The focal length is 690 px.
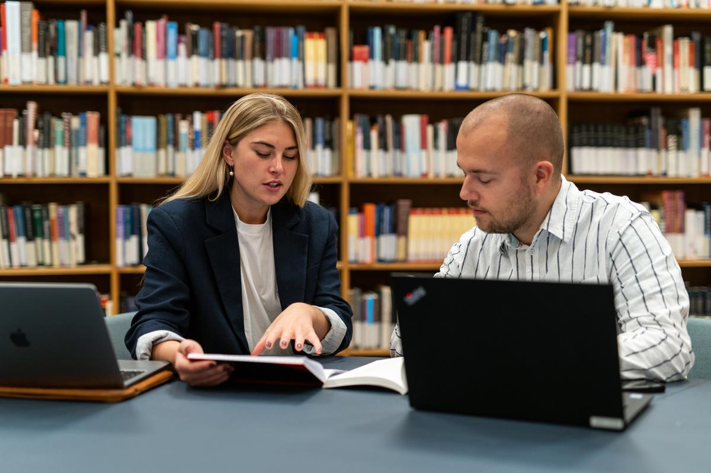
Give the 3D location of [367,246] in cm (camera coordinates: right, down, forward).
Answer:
(6, 5, 334)

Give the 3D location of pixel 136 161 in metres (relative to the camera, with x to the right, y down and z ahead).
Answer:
(-1.03, -0.35, 3.22)

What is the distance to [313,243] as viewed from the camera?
194 centimetres

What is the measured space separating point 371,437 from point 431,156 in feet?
8.13

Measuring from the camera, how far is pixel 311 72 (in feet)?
10.7

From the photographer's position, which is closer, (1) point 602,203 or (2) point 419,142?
(1) point 602,203

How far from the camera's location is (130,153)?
10.5 ft

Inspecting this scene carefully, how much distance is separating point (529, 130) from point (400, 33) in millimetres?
1920

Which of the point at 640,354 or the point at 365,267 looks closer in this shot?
the point at 640,354

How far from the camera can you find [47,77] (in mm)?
3154

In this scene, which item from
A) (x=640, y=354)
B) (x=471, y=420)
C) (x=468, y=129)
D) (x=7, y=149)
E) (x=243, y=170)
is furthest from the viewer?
(x=7, y=149)

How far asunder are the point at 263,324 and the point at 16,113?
1997 mm

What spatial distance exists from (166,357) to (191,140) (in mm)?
1949

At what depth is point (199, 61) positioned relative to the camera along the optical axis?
3213 mm

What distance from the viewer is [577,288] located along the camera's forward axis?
2.98 ft

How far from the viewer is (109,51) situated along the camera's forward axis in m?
3.16

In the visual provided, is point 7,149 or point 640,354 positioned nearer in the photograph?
point 640,354

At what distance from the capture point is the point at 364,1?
10.6 feet

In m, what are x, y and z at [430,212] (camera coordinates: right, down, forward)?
(0.37, -0.12, 3.37)

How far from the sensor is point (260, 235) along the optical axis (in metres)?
1.93

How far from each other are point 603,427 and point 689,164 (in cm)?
284

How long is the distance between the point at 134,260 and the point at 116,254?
0.09 meters

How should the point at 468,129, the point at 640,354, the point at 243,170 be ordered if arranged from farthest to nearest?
the point at 243,170, the point at 468,129, the point at 640,354
